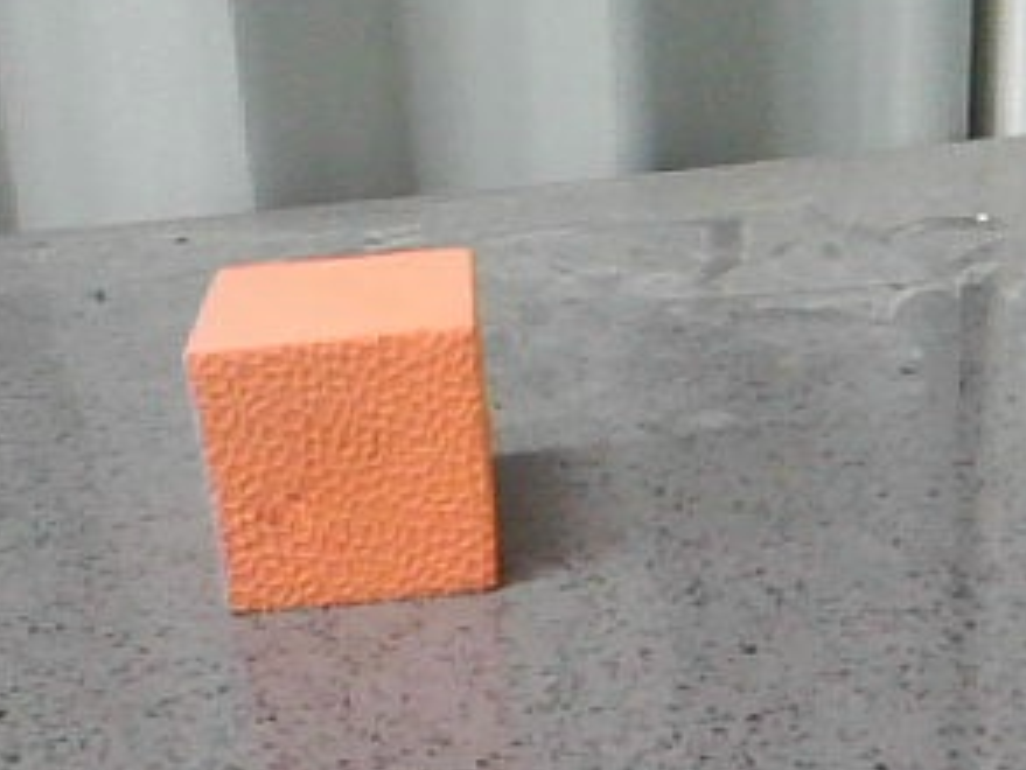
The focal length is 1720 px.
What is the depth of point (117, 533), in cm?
41.7
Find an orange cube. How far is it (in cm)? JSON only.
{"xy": [334, 369], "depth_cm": 34.9}
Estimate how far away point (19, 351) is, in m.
0.561
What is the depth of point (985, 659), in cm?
32.7
